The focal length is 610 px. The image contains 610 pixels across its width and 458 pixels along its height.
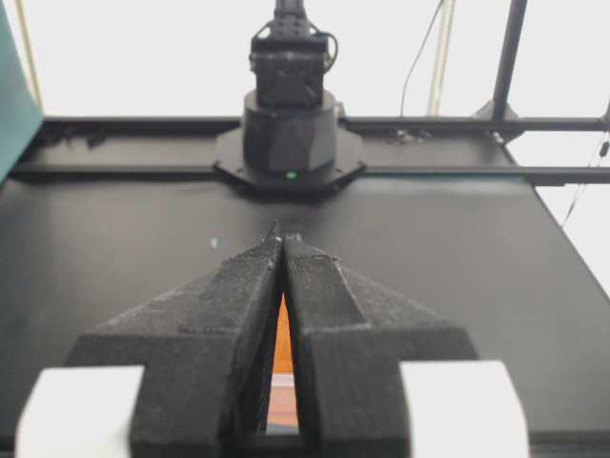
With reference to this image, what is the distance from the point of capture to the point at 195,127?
88.6cm
